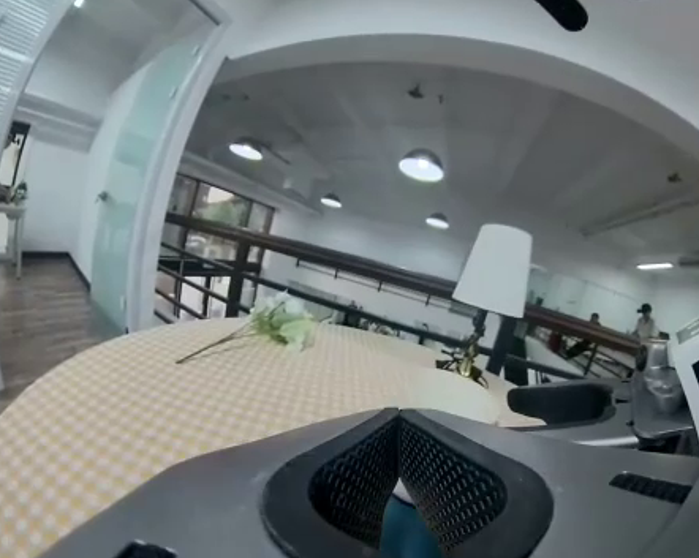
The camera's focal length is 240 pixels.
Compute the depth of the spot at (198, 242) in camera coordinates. In camera coordinates, the spot at (198, 242) has a depth of 497.7 centimetres.
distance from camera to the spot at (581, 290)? The spot at (581, 290) sits 418.8 centimetres from the camera.
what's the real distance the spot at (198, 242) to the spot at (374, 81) Between the spot at (198, 242) and the spot at (374, 81), the distance is 461.5 centimetres.
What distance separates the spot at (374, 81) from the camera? The depth of the spot at (374, 81) is 252.9 centimetres.
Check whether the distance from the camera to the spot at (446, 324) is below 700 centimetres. yes
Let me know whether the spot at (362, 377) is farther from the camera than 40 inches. no
